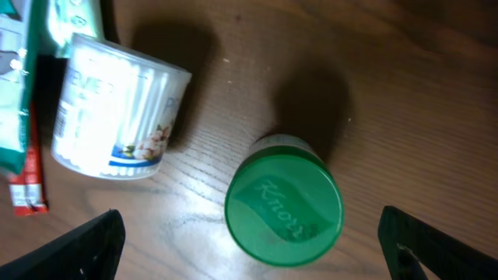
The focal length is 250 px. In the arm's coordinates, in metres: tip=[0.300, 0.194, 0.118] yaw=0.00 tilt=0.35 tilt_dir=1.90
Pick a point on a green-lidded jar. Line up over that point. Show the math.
Green-lidded jar: at (284, 207)
Going straight down, the gripper lands at: (256, 196)
Error right in the picture ~ 0.016 m
Error up in the picture ~ -0.005 m
Picture right, in the arm's axes = (cos(yaw), sin(yaw)) = (cos(0.00), sin(0.00)) = (1.000, 0.000)
Picture up, in the arm's axes = (-sin(yaw), cos(yaw)) = (0.000, 1.000)
Move = error right * picture right + error up * picture up = 0.016 * (1.000, 0.000) + (-0.005) * (0.000, 1.000) = (0.016, -0.005) m
New position = tip + move = (0.300, 0.194) + (0.016, -0.005) = (0.316, 0.189) m
Length of the move = sqrt(0.016**2 + (-0.005)**2) = 0.017 m
Lined up to begin with (within 0.02 m)? 0.017 < 0.02, so yes
